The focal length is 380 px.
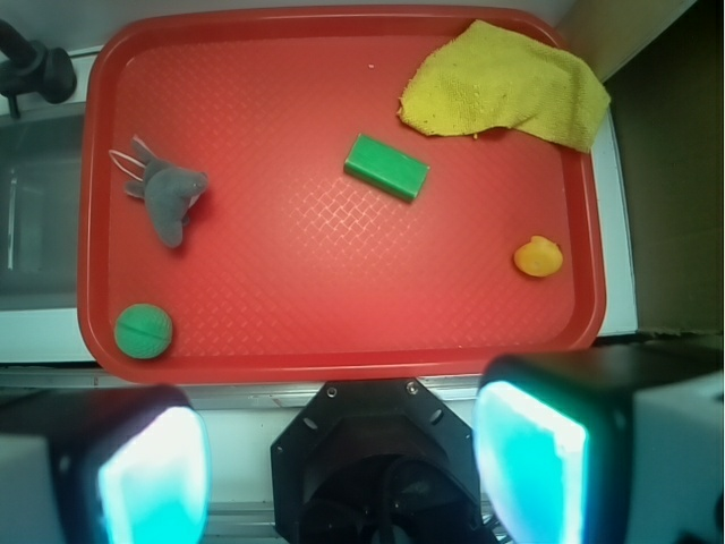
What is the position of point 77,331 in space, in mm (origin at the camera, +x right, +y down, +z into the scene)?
(-223, 45, 299)

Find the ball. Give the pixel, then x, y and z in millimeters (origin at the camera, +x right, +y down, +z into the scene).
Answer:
[144,330], at (-148, 39, 272)

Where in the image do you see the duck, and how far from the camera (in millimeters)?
(538,256), 283 millimeters

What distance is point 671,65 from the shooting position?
0.836ft

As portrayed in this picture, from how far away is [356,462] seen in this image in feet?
0.686

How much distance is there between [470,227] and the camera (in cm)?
30.7

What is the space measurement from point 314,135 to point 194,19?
15.0cm

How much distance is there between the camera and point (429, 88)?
0.312 m

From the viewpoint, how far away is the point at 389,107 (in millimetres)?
316

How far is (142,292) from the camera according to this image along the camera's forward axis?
0.298 meters

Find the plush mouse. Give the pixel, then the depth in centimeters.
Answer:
[170,195], 26.4 centimeters

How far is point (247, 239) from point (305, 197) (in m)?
0.058

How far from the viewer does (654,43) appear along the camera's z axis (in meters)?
0.267

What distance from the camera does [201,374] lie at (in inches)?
11.11

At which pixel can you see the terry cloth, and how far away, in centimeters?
[505,85], 30.0 centimeters

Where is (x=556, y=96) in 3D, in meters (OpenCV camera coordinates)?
(0.180, -0.153, 0.303)

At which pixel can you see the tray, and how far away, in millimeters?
(340, 357), 290 millimeters

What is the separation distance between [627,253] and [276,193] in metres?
0.308

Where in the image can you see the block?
(386,169)

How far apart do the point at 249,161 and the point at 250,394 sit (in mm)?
190
